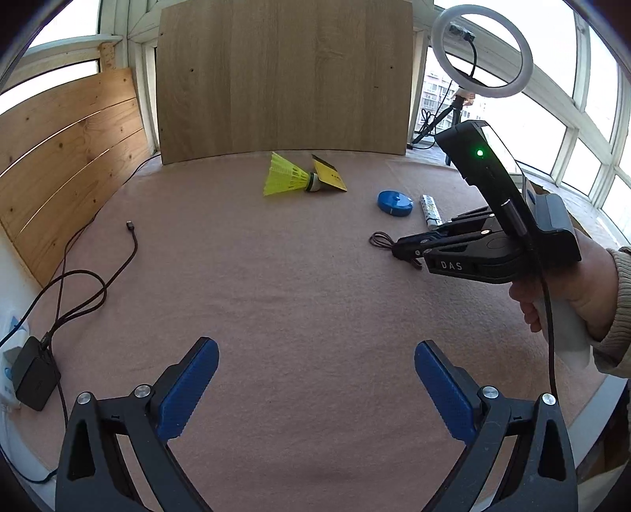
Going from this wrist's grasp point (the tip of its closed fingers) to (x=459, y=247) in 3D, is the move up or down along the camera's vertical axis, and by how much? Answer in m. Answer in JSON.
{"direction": "up", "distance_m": 0.050}

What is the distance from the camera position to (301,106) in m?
0.41

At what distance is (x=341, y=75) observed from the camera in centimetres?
37.0

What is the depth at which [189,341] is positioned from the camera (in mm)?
168

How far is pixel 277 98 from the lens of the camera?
1.276 ft

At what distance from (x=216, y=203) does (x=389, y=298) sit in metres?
0.25

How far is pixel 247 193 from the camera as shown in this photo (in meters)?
0.32

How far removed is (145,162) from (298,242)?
508 mm

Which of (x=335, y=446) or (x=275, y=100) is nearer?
(x=335, y=446)

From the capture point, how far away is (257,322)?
0.19m

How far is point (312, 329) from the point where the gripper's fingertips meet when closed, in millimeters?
56

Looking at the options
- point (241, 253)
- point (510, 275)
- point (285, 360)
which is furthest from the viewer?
point (241, 253)

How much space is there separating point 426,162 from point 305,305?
1.515 ft

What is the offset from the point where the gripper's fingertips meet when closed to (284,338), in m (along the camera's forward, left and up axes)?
(0.048, 0.025, -0.019)

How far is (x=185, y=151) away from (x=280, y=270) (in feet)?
1.33

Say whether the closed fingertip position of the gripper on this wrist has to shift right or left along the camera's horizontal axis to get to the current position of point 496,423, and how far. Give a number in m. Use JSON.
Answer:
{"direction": "right", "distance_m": 0.053}

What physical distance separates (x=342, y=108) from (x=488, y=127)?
0.36 meters

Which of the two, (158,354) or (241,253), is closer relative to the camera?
(158,354)

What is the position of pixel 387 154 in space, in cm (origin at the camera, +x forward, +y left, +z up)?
(48.0, -15.8, 25.4)

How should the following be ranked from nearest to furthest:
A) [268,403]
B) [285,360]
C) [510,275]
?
[510,275] < [268,403] < [285,360]

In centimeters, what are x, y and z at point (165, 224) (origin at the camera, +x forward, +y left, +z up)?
(27.1, 20.0, 5.8)

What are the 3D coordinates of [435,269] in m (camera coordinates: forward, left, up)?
(0.170, -0.091, -0.001)

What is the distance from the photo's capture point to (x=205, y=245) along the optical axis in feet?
0.81

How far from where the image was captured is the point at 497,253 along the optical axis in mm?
122

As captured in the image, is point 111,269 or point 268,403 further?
point 111,269

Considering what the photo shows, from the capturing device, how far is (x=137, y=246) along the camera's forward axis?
24.2 cm

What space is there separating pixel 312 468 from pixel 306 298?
136 millimetres
